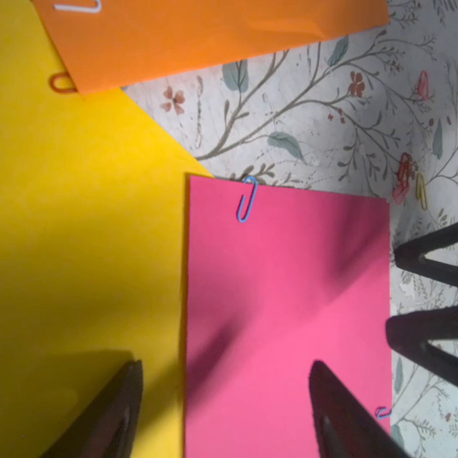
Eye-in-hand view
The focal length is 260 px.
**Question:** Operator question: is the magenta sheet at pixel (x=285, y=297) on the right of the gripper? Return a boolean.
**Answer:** true

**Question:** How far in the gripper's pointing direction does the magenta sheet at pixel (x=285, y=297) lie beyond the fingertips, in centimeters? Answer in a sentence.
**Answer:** The gripper's remaining advance to be level with the magenta sheet at pixel (x=285, y=297) is 4.1 cm.

